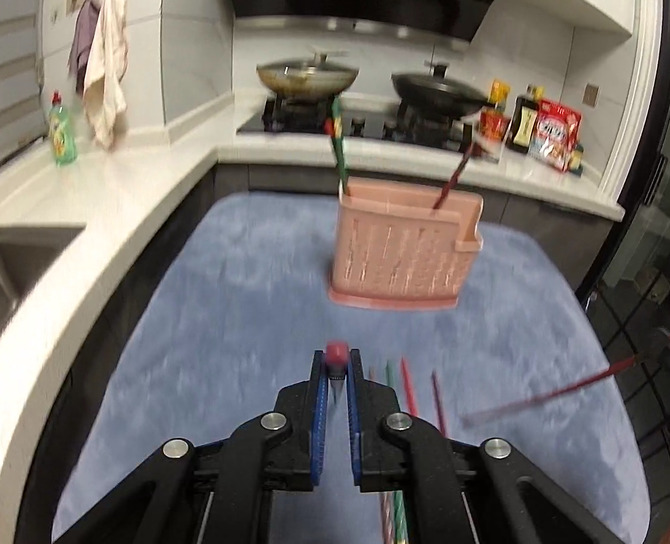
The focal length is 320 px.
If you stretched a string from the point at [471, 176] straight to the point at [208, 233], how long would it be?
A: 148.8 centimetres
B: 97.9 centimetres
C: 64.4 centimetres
C: 64.4 centimetres
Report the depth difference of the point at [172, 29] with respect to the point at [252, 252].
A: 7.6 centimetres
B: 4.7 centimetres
A: 7.6 centimetres
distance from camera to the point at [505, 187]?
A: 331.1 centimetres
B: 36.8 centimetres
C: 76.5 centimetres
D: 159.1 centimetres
C: 76.5 centimetres
